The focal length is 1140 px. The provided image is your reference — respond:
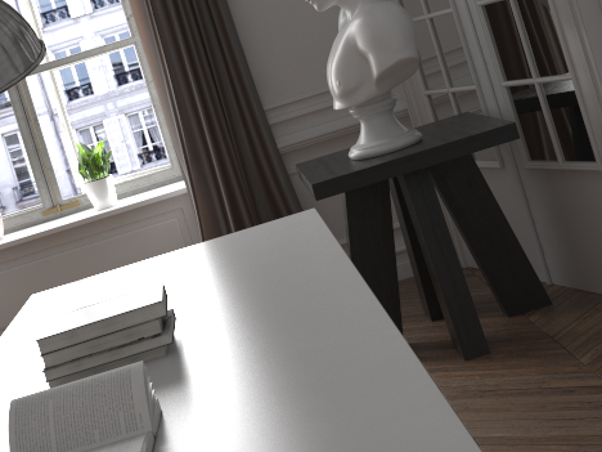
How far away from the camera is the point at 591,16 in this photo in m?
3.85

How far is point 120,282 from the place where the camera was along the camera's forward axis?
322 centimetres

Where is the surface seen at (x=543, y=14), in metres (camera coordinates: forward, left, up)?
(4.09, -0.87, 0.76)

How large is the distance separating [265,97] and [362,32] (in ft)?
4.63

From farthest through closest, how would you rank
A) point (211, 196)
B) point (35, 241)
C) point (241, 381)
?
point (35, 241) > point (211, 196) > point (241, 381)

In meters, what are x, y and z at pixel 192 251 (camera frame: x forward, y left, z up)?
(3.37, 0.32, -0.07)

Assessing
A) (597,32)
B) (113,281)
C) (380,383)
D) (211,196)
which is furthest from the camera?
(211,196)

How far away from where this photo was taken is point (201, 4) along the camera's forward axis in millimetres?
5162

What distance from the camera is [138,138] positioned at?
889cm

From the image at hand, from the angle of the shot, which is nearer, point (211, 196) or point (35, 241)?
point (211, 196)

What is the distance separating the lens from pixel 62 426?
5.90ft

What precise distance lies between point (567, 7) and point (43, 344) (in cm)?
238

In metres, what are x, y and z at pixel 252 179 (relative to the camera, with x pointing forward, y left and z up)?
(5.29, 0.22, 0.21)

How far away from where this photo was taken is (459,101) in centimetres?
491

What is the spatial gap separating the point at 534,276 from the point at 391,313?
0.56 metres

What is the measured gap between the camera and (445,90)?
496 centimetres

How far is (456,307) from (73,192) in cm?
532

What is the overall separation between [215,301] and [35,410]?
82 cm

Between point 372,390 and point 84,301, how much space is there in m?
1.54

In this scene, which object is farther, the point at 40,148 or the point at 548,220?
the point at 40,148

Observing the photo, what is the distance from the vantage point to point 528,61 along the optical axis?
4.28 meters

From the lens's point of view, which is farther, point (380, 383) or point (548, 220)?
point (548, 220)

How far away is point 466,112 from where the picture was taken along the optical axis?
475 cm
